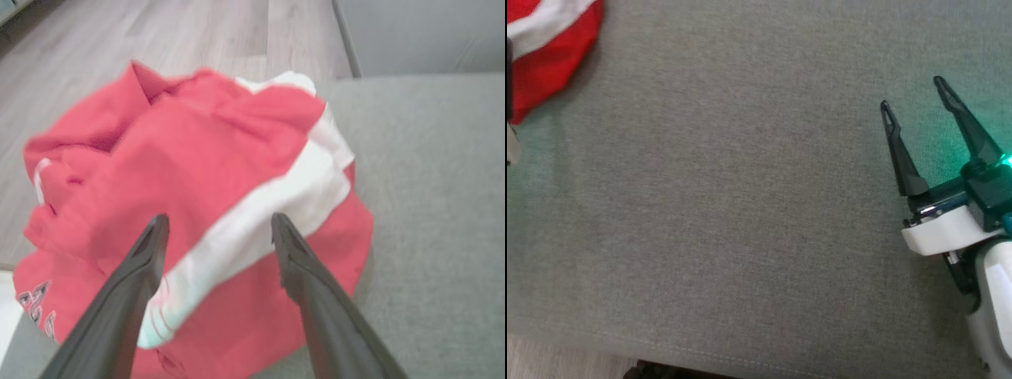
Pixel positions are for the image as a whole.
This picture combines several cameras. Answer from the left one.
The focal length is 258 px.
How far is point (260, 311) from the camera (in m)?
0.124
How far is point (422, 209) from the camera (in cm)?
16.4
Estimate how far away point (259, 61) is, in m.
0.971
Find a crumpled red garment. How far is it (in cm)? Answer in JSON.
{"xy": [197, 158], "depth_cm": 11.7}
